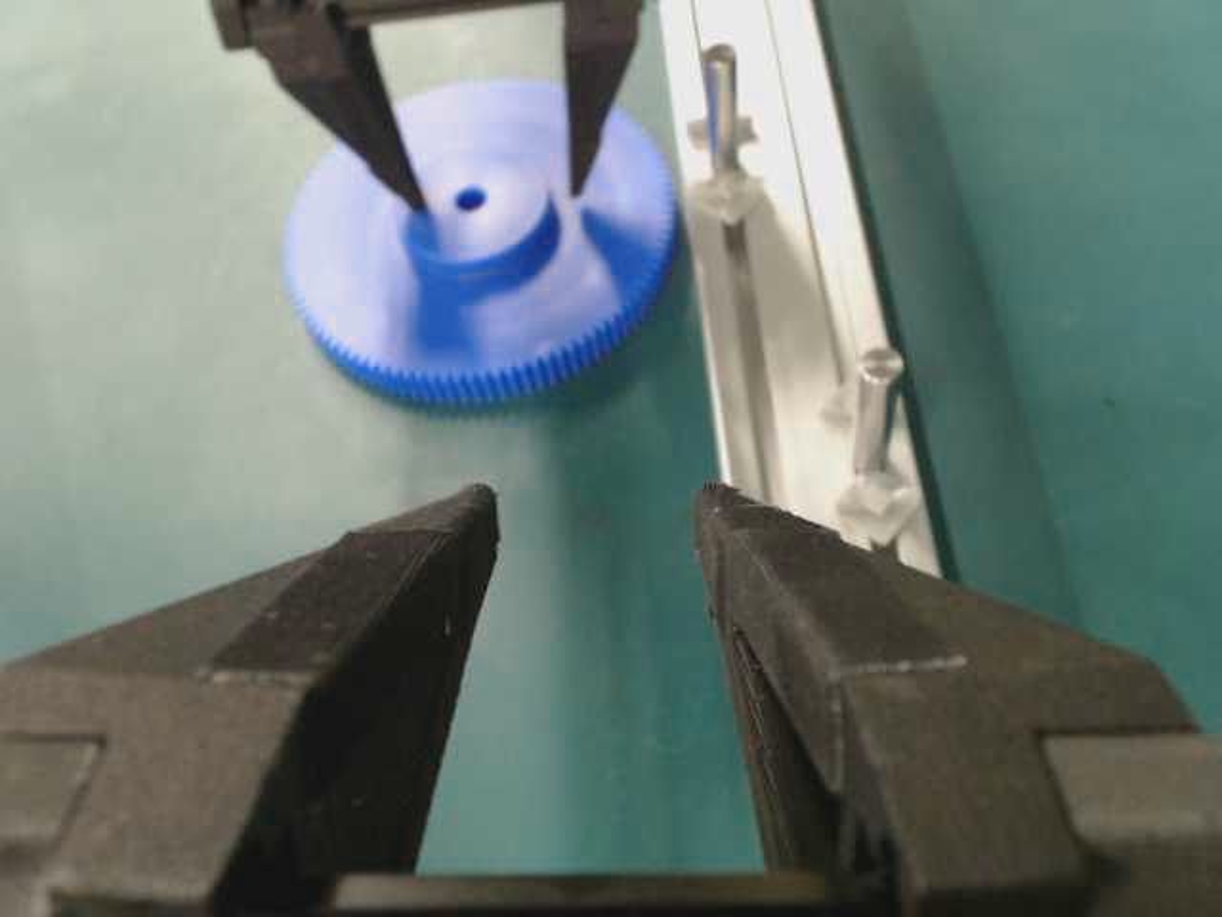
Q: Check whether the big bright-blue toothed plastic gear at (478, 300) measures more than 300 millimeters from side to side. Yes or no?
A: no
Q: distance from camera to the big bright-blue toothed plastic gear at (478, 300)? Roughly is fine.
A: Maybe 431 millimeters.
